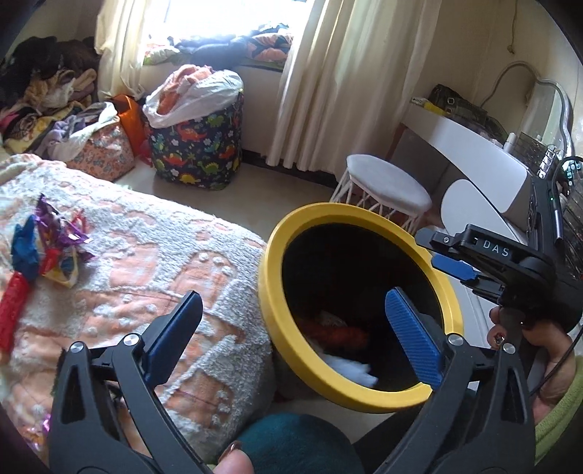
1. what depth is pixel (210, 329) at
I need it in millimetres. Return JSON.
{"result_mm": 179}
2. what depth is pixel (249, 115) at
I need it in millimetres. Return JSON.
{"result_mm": 1184}
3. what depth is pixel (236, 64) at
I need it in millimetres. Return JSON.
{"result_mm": 988}
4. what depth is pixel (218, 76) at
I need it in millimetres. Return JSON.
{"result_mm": 825}
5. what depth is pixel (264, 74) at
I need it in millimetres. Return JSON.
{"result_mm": 1027}
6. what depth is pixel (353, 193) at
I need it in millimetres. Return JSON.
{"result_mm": 778}
